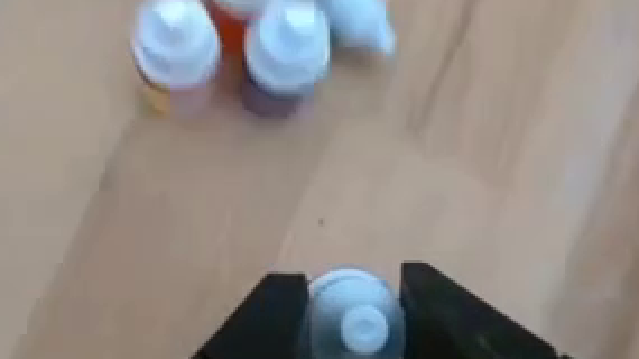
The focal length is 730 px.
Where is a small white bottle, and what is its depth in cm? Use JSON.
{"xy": [176, 37], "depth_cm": 14.2}
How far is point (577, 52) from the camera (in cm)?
19.5
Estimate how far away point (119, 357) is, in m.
0.17
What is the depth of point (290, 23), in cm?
14.3
